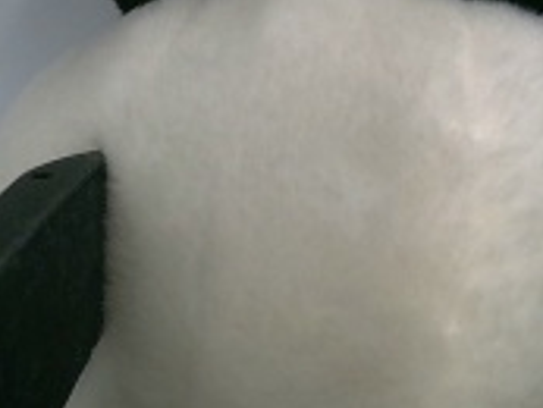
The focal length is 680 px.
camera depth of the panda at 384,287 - 8 cm
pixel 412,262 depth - 8 cm
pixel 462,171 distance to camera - 8 cm
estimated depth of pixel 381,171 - 8 cm
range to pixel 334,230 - 8 cm
